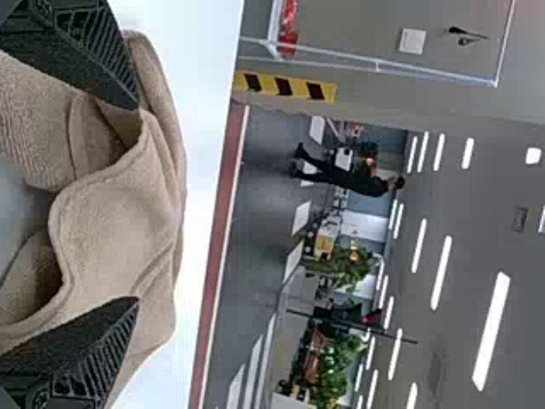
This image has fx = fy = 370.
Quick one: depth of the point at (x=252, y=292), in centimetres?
464.2 cm
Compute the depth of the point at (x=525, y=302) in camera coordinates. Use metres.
3.260 m
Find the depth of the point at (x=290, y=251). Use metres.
6.975 m
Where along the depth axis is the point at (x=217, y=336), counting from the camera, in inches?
139.3 in
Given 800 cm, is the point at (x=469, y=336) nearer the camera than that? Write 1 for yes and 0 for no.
1
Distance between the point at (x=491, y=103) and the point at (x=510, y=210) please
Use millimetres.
2609 mm
